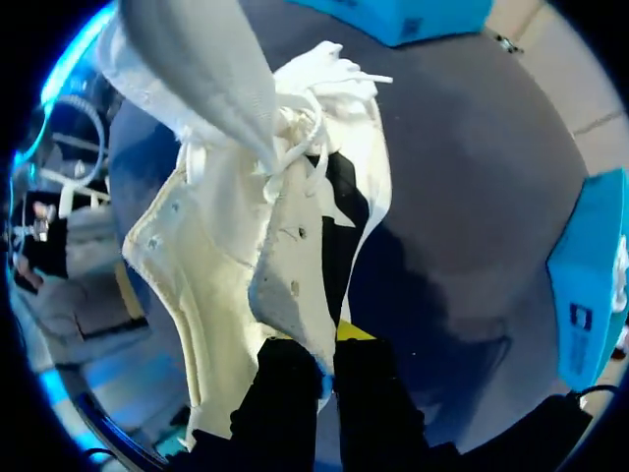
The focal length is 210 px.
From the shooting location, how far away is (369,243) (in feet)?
0.71

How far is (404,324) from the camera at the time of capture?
0.21m

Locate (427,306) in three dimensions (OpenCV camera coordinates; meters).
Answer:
(0.113, 0.073, 0.209)

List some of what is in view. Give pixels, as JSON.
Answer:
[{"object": "shoe", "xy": [216, 265]}]

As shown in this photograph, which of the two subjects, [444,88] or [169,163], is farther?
[169,163]

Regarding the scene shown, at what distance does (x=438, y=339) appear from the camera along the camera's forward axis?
207mm

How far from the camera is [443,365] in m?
0.20

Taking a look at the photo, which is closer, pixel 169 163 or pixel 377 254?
pixel 377 254

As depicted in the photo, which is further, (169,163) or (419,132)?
(169,163)

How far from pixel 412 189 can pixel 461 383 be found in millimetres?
283

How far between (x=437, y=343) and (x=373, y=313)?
0.10 metres

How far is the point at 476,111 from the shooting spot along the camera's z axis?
191 millimetres

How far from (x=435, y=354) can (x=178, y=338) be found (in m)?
0.40

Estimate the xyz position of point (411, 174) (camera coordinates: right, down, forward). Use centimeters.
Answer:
(9.2, -7.5, 20.9)

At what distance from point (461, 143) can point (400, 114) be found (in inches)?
3.35

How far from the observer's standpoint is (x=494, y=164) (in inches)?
7.54

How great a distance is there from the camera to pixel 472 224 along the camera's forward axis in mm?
200

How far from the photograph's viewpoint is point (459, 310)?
0.666ft
